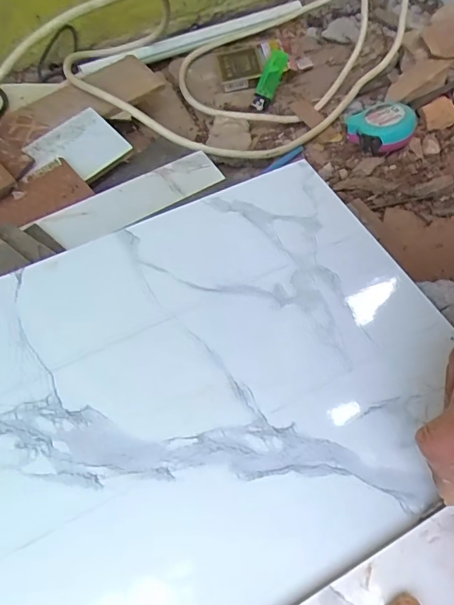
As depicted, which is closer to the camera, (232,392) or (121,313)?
(232,392)

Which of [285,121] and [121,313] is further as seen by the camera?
[285,121]

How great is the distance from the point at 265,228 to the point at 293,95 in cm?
32.9

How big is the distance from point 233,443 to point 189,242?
0.512ft

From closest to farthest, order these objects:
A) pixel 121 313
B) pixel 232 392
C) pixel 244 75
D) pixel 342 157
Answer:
pixel 232 392 < pixel 121 313 < pixel 342 157 < pixel 244 75

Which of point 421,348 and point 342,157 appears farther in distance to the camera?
point 342,157

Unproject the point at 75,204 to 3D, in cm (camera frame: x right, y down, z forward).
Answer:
(-14.5, -9.4, 45.4)

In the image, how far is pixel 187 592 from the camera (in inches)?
9.70

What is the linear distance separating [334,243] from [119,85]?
1.163ft

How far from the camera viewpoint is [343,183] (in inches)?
20.88

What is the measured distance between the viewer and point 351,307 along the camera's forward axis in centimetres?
33.5

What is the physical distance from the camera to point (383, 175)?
0.533m

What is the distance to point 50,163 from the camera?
49.1 centimetres

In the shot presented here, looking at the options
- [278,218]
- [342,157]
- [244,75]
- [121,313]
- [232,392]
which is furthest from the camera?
[244,75]

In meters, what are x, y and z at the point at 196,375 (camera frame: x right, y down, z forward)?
(-0.020, 0.048, 0.309)

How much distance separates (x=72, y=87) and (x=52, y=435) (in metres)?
0.424

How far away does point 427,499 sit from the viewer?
0.269 meters

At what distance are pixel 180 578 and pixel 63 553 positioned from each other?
0.064m

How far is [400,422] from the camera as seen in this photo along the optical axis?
0.955ft

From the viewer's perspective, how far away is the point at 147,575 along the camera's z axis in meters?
0.250

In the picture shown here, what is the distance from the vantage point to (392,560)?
0.805 feet

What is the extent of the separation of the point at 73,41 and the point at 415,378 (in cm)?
58.7

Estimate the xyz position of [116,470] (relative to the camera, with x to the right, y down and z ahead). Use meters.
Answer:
(-0.065, 0.099, 0.278)
